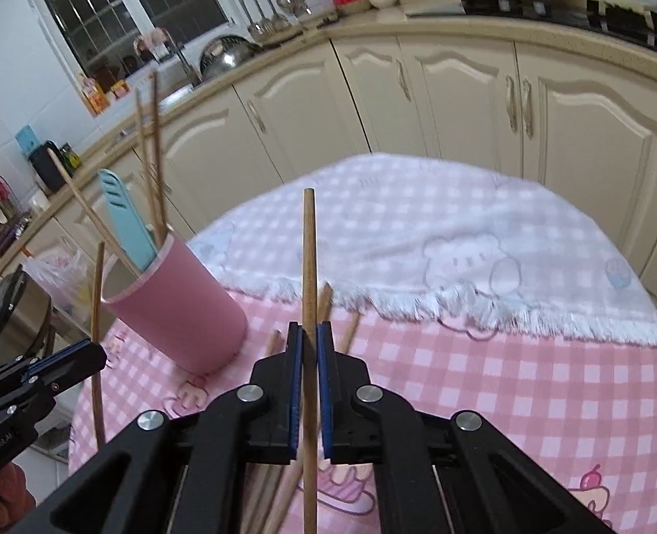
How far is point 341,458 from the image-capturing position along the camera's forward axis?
70 millimetres

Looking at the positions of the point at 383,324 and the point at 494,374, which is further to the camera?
the point at 383,324

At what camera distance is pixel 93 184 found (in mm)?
916

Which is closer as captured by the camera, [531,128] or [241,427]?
[241,427]

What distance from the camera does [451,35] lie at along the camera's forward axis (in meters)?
0.587

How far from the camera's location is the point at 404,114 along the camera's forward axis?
3.313 ft

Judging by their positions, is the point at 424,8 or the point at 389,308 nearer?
the point at 389,308

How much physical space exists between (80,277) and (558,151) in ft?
5.157

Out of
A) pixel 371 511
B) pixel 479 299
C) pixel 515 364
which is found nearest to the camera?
pixel 371 511

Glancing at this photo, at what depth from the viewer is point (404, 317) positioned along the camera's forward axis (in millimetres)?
228

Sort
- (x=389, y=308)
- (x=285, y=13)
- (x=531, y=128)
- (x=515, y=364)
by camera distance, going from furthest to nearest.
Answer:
1. (x=285, y=13)
2. (x=531, y=128)
3. (x=389, y=308)
4. (x=515, y=364)

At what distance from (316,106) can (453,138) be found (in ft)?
1.934

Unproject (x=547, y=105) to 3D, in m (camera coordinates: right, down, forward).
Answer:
(0.471, -0.331, 0.494)

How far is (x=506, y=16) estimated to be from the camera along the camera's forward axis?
0.473 metres

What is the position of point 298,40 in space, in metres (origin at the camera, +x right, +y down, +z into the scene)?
(-0.101, -0.853, 0.986)

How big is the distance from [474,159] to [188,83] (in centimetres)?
137.5

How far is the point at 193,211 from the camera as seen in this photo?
1.182 meters

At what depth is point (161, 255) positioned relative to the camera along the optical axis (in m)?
0.195

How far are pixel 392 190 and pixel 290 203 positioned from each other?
0.125 metres

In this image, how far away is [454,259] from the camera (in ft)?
0.787

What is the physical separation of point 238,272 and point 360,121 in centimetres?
120.5

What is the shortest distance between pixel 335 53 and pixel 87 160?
1219 millimetres

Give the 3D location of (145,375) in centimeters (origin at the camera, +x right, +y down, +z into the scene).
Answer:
(-18.2, 11.3, 27.2)
